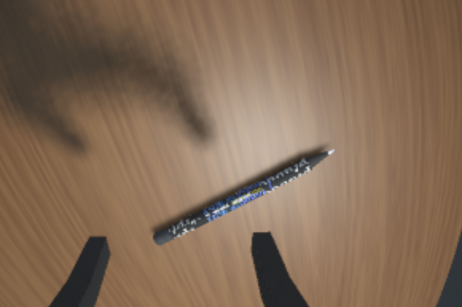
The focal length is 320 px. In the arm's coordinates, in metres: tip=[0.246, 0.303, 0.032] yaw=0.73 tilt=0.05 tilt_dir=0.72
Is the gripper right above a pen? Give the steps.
Pen: pixel (239, 198)
Going straight down, the gripper lands at: (178, 178)
Offset right in the picture ~ 0.037 m
Offset up in the picture ~ -0.012 m
Picture right, in the arm's axes = (cos(yaw), sin(yaw)) = (cos(0.73), sin(0.73)) = (0.745, 0.667)
Picture up, in the arm's axes = (-sin(yaw), cos(yaw)) = (-0.667, 0.745)
Move = offset right * picture right + offset up * picture up = 0.037 * (0.745, 0.667) + (-0.012) * (-0.667, 0.745) = (0.036, 0.016) m
Target = tip + move = (0.246, 0.303) + (0.036, 0.016) = (0.282, 0.319) m
Length of the move = sqrt(0.036**2 + 0.016**2) = 0.039 m
Lined up (within 0.02 m)? 0.039 >= 0.02, so no
